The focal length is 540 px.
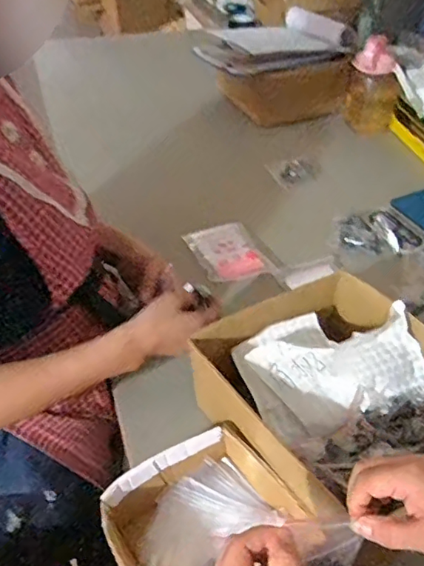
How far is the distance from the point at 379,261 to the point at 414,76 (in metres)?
0.63

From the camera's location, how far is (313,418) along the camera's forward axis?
2.041ft

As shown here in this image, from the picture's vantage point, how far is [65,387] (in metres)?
0.64

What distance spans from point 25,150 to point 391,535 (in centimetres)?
59.7

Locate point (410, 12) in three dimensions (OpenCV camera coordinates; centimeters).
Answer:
(61.8, -81.4, 173.8)

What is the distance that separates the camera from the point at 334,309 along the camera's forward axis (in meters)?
0.75

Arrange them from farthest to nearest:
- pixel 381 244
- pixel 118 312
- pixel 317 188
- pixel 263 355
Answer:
1. pixel 317 188
2. pixel 381 244
3. pixel 118 312
4. pixel 263 355

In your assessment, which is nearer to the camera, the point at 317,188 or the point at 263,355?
the point at 263,355

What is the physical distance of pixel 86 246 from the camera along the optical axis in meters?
0.69

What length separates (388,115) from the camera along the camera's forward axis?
4.593 ft

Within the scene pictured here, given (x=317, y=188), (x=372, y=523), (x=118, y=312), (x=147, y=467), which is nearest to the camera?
(x=372, y=523)

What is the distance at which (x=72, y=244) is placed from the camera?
2.227ft

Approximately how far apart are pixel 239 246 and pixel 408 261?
0.31 m

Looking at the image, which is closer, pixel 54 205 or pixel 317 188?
pixel 54 205

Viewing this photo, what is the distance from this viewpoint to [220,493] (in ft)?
1.96

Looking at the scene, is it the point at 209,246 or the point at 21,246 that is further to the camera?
the point at 209,246

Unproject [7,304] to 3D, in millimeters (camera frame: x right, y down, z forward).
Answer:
(-220, 29, 622)

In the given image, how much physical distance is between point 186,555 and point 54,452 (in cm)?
25.7

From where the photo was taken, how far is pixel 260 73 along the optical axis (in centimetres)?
145.1

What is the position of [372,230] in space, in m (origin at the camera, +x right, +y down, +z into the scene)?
(0.310, -0.096, 1.026)

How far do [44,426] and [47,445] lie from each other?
0.03 m

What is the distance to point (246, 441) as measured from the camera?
588mm

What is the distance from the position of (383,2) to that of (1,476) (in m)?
1.76
